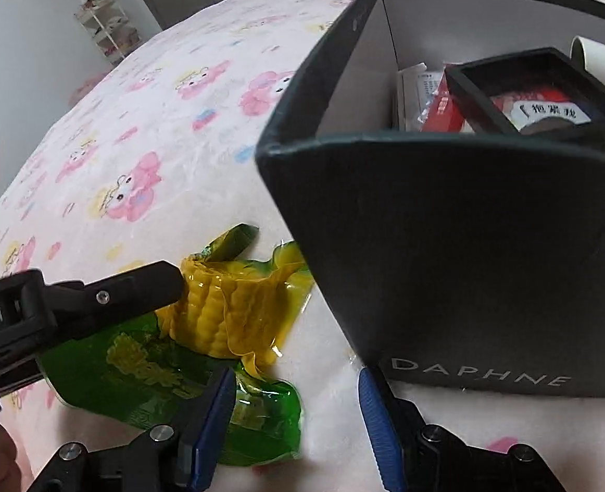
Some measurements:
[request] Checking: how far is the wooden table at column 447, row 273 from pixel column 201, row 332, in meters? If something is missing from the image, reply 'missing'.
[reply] missing
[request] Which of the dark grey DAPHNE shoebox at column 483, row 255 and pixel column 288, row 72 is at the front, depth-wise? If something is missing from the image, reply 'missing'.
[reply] The dark grey DAPHNE shoebox at column 483, row 255 is nearer.
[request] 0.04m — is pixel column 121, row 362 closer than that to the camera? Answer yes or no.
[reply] no
